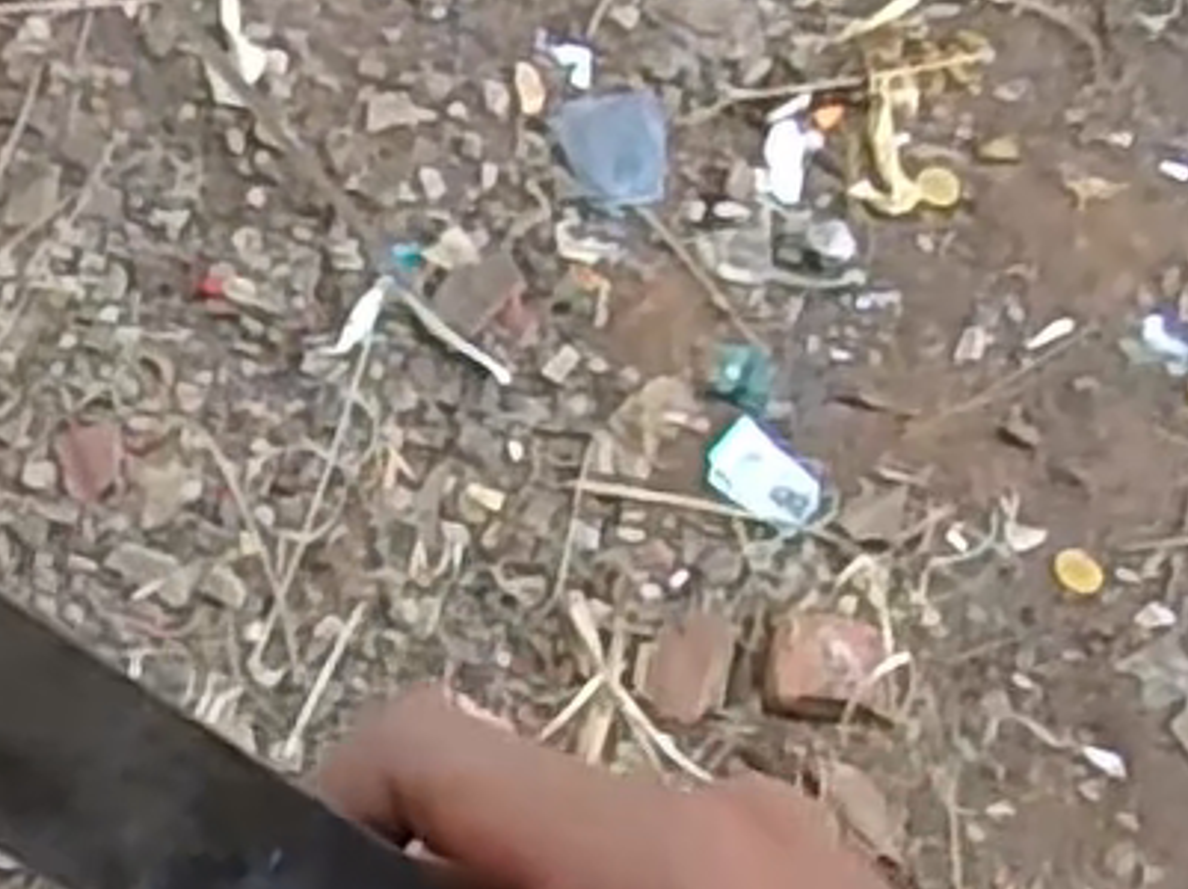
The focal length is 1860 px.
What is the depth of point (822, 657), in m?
1.31
